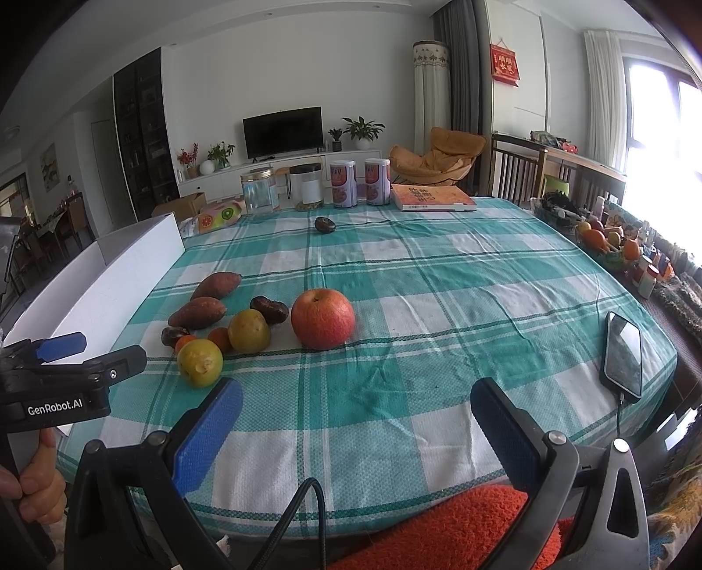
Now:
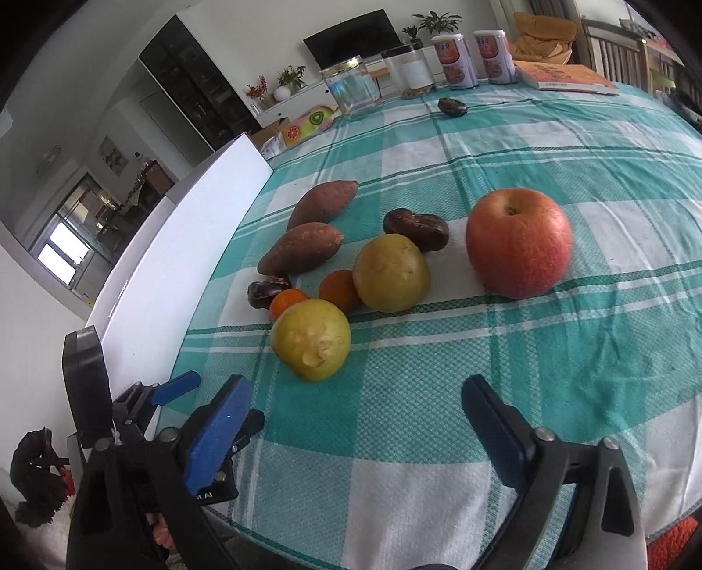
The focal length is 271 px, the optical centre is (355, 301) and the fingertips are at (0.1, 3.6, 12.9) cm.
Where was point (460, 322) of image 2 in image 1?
[285, 361]
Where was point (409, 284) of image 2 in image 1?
[255, 336]
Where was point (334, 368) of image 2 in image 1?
[211, 379]
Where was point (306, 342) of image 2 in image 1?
[198, 358]
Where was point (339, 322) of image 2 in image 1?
[217, 352]
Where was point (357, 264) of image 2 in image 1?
[230, 324]
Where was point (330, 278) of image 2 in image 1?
[214, 331]
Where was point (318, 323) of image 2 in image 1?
[206, 350]
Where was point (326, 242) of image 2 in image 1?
[215, 311]
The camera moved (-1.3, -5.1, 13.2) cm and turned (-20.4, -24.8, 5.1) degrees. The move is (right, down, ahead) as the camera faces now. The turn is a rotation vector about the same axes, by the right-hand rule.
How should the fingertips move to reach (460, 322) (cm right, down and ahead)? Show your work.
Same point in image 1: (285, 361)
Lens distortion: too large to triangulate
Depth by eye ≈ 15.7 cm
Right of the camera ≈ 6.5 cm
Down from the camera ≈ 1.2 cm
Offset = (right, down, depth) − fingertips = (6.5, 1.2, 15.7) − (0.1, 3.6, 12.9) = (6.4, -2.4, 2.8) cm
Between the fingers? no
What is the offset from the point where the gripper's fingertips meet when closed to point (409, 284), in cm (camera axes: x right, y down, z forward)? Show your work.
Same point in image 1: (255, 336)
Lens distortion: too large to triangulate
Depth by eye ≈ 15.1 cm
Right of the camera = (x − centre x) × depth / focal length = (409 − 355) × 15.1 / 271 = 3.0 cm
Down from the camera = (y − centre y) × depth / focal length = (284 − 301) × 15.1 / 271 = -0.9 cm
Offset = (right, down, depth) − fingertips = (3.0, -0.9, 15.1) − (0.1, 3.6, 12.9) = (2.9, -4.5, 2.2) cm
Between the fingers? no
